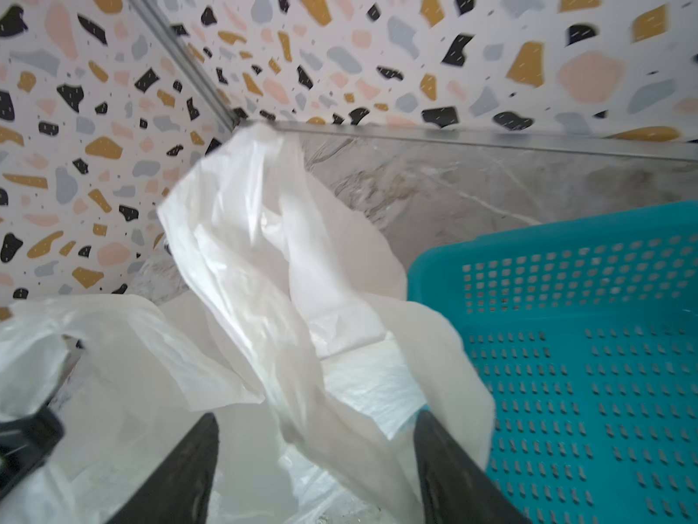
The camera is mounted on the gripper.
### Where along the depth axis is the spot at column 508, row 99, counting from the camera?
roughly 41.7cm

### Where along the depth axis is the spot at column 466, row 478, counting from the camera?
roughly 7.0cm

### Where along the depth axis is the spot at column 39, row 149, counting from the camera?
roughly 45.9cm

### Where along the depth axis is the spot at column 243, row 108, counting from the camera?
roughly 68.8cm

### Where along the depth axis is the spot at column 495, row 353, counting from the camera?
roughly 31.7cm

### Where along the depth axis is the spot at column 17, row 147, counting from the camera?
roughly 43.5cm

